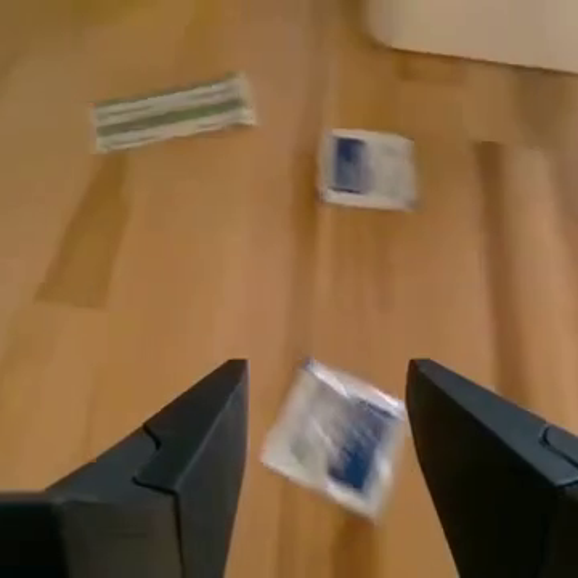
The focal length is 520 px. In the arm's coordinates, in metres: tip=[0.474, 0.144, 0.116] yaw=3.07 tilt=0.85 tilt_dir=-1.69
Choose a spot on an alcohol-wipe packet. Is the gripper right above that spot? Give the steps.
Alcohol-wipe packet: pixel (334, 439)
Where the gripper would land: (292, 471)
Gap right in the picture ≈ 0.018 m
Gap up in the picture ≈ 0.013 m
Picture right, in the arm's axes = (cos(yaw), sin(yaw)) = (cos(3.07), sin(3.07)) = (-0.997, 0.072)
Picture up, in the arm's axes = (-sin(yaw), cos(yaw)) = (-0.072, -0.997)
Move = gap right × picture right + gap up × picture up = 0.018 × (-0.997, 0.072) + 0.013 × (-0.072, -0.997) = (-0.019, -0.012) m
Goal = tip + move = (0.474, 0.144) + (-0.019, -0.012) = (0.455, 0.132) m
Distance to move = √((-0.019)² + (-0.012)²) = 0.022 m
Lined up (within 0.02 m)? 0.022 ≥ 0.02, so no
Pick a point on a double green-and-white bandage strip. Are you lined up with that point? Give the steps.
Double green-and-white bandage strip: pixel (206, 106)
Where the gripper would land: (292, 471)
Gap right in the picture ≈ -0.049 m
Gap up in the picture ≈ 0.191 m
Picture right, in the arm's axes = (cos(yaw), sin(yaw)) = (cos(3.07), sin(3.07)) = (-0.997, 0.072)
Picture up, in the arm's axes = (-sin(yaw), cos(yaw)) = (-0.072, -0.997)
Move = gap right × picture right + gap up × picture up = -0.049 × (-0.997, 0.072) + 0.191 × (-0.072, -0.997) = (0.035, -0.194) m
Goal = tip + move = (0.474, 0.144) + (0.035, -0.194) = (0.509, -0.050) m
Distance to move = √(0.035² + (-0.194)²) = 0.197 m
Lined up (within 0.02 m)? 0.197 ≥ 0.02, so no
